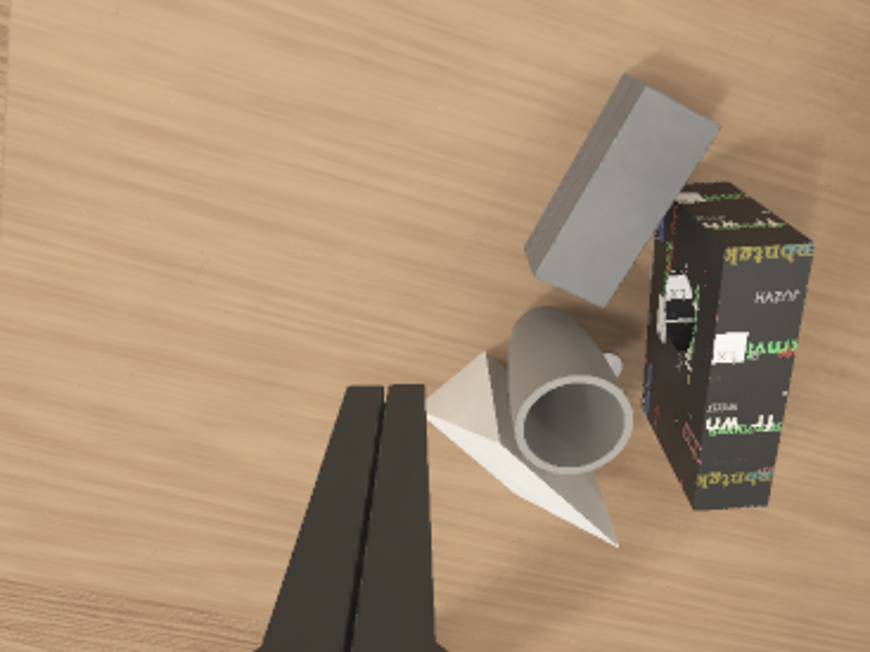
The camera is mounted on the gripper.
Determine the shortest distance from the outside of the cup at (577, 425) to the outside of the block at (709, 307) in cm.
3.3
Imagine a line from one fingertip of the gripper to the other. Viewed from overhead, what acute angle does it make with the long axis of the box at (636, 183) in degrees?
62
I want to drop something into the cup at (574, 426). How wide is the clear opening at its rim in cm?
4.9
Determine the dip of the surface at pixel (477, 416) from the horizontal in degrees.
90
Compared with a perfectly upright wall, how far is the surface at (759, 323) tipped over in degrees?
90
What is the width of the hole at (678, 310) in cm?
4.4
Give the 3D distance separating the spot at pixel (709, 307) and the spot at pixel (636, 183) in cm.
6.8
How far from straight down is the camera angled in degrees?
28
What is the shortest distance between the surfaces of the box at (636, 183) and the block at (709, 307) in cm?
0.7
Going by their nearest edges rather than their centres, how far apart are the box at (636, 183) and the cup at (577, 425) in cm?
1.8
